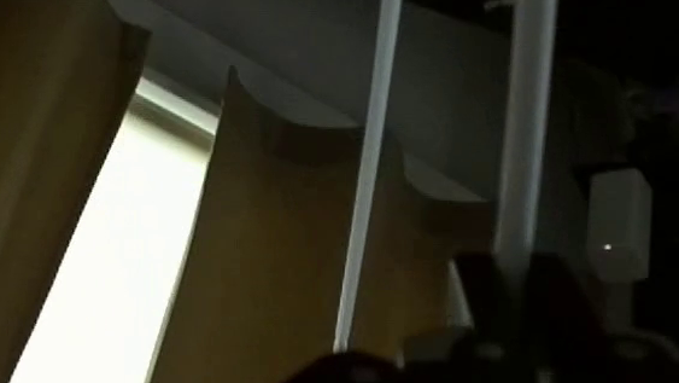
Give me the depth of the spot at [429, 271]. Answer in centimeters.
~159.4 cm
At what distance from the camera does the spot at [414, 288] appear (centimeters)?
~155.8 cm
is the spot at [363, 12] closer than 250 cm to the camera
yes
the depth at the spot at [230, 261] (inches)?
~51.9 in
